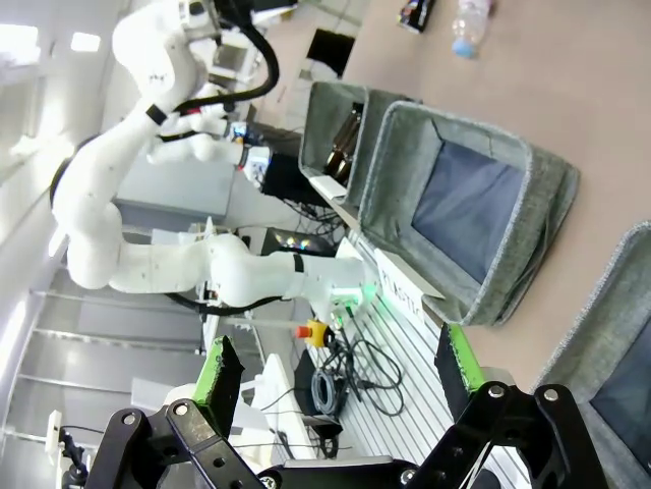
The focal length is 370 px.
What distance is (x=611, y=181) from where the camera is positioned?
31.2 centimetres

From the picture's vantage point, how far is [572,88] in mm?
357

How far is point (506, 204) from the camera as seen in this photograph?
0.444 m

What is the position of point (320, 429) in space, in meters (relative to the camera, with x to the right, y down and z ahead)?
(-0.014, 0.488, 0.944)

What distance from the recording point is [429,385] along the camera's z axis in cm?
70.9

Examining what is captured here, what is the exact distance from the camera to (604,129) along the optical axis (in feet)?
1.047

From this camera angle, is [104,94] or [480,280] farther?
[104,94]

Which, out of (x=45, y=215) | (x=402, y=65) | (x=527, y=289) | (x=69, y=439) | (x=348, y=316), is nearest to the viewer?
(x=527, y=289)

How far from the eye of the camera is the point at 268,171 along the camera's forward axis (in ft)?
5.959

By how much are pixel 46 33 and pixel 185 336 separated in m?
3.123

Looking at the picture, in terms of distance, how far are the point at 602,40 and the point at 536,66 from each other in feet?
0.363

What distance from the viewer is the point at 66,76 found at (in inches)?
111.06

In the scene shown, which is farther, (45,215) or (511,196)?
(45,215)

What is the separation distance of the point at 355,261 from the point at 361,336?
200mm

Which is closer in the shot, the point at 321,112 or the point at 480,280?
the point at 480,280

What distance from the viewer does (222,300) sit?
0.848m

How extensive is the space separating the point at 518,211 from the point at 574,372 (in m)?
0.179

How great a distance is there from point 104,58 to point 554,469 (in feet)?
17.765

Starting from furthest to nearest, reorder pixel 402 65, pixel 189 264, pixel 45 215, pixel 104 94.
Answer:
pixel 104 94
pixel 45 215
pixel 189 264
pixel 402 65

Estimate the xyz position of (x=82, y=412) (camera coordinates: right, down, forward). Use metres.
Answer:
(-1.866, 1.228, 2.232)

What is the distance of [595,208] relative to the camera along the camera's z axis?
330 millimetres

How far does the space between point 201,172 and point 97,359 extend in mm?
3648

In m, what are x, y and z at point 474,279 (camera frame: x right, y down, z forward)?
(0.203, 0.038, 0.480)
